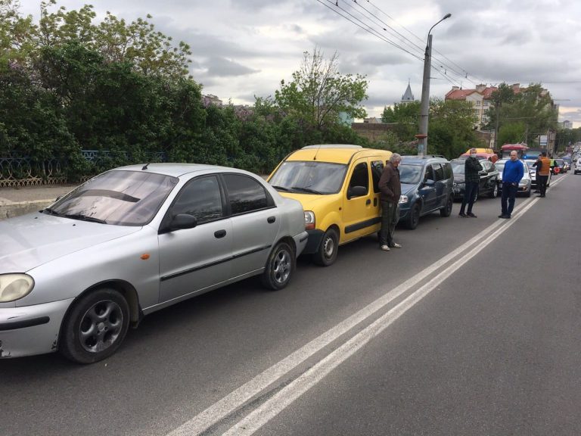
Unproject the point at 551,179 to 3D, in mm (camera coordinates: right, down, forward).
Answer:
(20346, -3033, 34750)

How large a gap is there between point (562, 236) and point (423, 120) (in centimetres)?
1180

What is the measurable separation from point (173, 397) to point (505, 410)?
2.35 metres

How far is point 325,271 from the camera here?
22.0 feet

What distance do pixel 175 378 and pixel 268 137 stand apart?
15.1 m

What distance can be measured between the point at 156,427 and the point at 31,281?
1342 mm

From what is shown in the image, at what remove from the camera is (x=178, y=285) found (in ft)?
13.8

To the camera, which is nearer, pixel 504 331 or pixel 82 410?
pixel 82 410

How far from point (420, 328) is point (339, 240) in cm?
275

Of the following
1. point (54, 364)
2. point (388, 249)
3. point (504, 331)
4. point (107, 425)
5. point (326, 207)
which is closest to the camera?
point (107, 425)

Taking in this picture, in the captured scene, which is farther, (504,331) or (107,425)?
(504,331)

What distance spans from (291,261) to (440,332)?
2.15 m

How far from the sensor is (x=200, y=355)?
387 centimetres

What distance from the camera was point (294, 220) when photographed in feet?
19.1

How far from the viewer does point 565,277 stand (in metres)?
6.69

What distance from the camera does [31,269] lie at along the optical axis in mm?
3178

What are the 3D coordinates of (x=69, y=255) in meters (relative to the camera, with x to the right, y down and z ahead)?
(-1.67, 0.28, 3.37)

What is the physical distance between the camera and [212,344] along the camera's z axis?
13.5ft

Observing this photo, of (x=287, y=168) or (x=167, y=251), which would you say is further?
(x=287, y=168)

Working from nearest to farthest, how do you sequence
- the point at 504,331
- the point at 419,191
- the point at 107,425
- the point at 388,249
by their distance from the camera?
1. the point at 107,425
2. the point at 504,331
3. the point at 388,249
4. the point at 419,191

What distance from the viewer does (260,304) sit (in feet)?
17.0

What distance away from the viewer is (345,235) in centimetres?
730

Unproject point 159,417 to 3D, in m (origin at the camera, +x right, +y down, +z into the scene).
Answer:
(-0.86, 1.31, 2.94)
